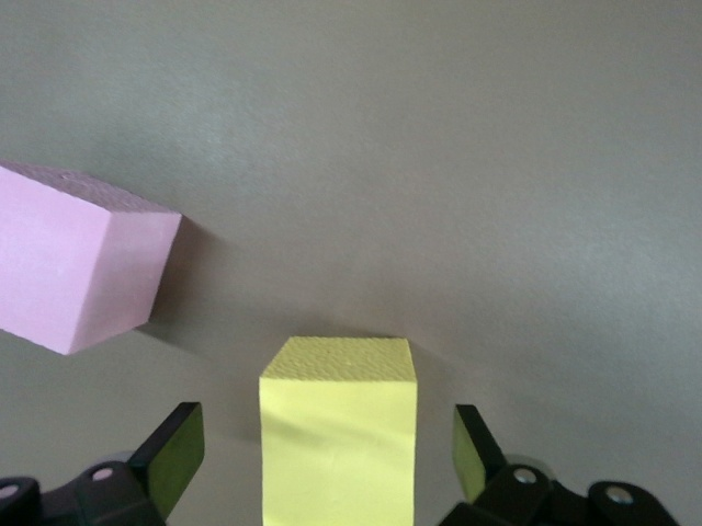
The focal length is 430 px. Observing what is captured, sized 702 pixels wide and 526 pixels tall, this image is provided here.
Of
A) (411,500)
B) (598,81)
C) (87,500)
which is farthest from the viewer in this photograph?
(598,81)

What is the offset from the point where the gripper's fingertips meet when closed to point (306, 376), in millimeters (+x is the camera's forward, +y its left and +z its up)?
(2, 8, 20)

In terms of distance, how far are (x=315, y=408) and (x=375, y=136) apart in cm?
12.9

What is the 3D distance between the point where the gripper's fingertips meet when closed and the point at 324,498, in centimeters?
2.8

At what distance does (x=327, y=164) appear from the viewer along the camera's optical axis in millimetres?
210

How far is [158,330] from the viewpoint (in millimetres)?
226

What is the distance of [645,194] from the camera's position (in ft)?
0.656

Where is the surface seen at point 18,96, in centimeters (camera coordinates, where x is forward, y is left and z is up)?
(21.8, 17.3, 8.8)

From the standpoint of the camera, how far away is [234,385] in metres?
0.227

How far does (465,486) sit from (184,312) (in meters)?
0.160

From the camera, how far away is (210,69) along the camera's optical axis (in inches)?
8.24

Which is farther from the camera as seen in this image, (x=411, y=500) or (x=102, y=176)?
(x=102, y=176)

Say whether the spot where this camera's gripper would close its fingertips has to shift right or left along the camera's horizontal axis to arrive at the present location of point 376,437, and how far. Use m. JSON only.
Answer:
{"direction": "right", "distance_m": 0.019}

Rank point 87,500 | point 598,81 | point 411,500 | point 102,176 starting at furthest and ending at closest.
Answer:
point 102,176 > point 598,81 > point 411,500 > point 87,500

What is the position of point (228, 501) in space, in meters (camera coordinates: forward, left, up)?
(0.235, 0.070, -0.130)

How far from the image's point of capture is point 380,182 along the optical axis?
8.25 inches

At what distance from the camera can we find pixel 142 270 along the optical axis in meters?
0.197

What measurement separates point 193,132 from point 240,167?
0.030m

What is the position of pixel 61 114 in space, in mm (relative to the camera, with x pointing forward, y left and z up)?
(217, 151, 79)

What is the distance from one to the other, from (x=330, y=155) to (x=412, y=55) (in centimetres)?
6.1

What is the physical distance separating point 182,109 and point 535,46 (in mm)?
173

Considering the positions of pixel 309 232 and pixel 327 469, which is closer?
pixel 327 469

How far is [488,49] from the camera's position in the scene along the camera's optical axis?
19.9 centimetres

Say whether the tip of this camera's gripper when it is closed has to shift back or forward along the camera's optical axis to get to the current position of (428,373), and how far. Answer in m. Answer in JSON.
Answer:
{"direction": "forward", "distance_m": 0.054}

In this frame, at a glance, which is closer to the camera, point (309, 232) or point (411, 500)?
point (411, 500)

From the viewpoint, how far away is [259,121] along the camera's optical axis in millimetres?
210

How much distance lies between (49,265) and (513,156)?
20.6 centimetres
